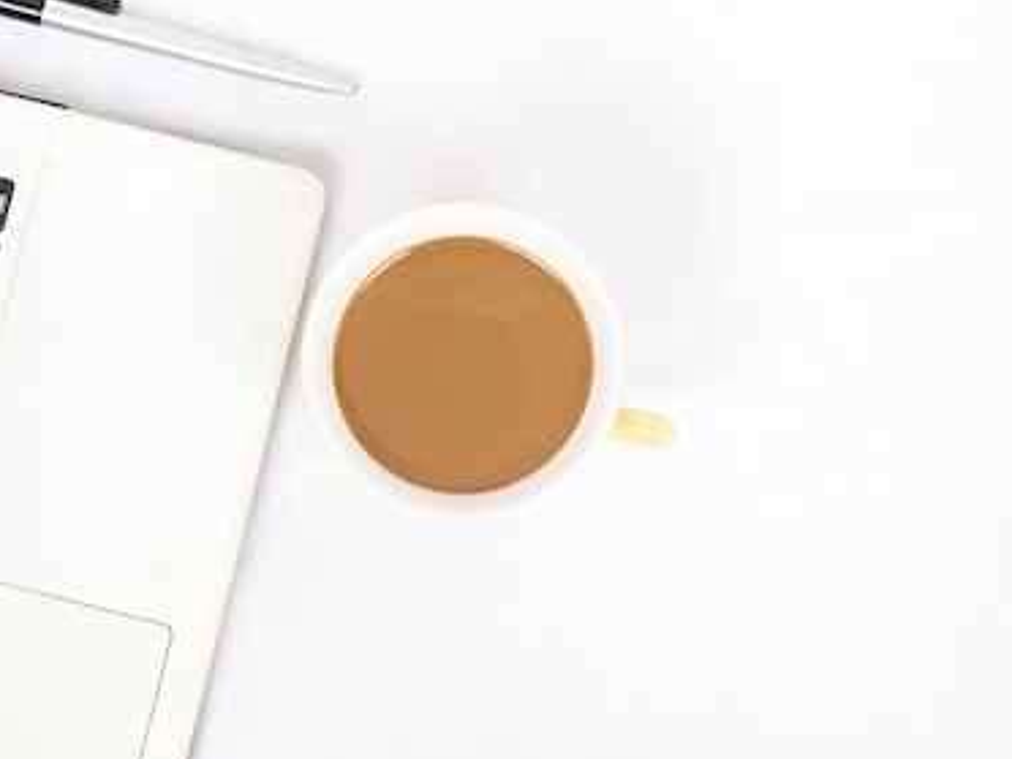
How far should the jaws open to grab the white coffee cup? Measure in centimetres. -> 9.2 cm
